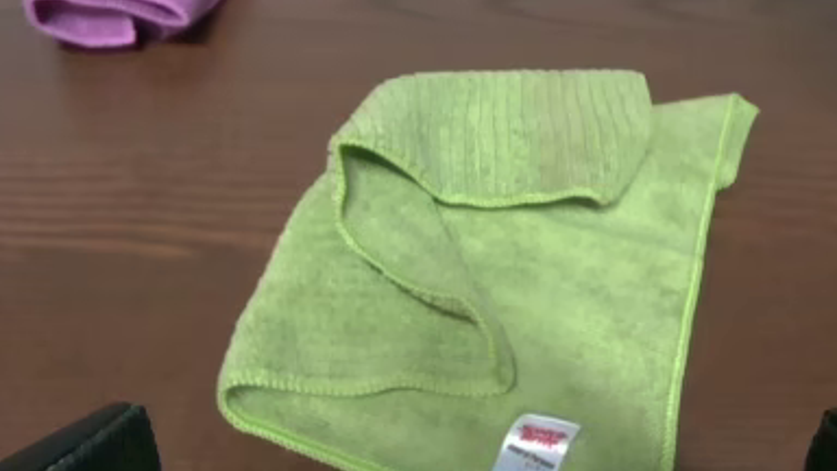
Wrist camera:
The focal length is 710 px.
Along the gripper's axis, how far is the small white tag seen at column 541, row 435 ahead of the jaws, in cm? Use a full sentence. For the fingertips to be even with the small white tag seen at column 541, row 435, the arm must advance 11.9 centimetres.
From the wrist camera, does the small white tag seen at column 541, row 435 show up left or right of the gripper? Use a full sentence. Relative to the end effector, the small white tag seen at column 541, row 435 falls on the right.
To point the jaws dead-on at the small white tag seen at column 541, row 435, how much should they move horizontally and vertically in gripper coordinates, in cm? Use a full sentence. In gripper coordinates, pointing the fingers straight at the small white tag seen at column 541, row 435 calls for a shift of 2.4 centimetres right and 11.7 centimetres down.
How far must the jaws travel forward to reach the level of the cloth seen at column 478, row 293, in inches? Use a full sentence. Along where the gripper points, the separation between its tips and the cloth seen at column 478, row 293 is 7.1 inches.
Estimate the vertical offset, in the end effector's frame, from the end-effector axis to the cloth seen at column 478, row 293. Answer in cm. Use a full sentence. The up/down offset of the cloth seen at column 478, row 293 from the tool axis, in the gripper's own frame, is 9.7 centimetres down.
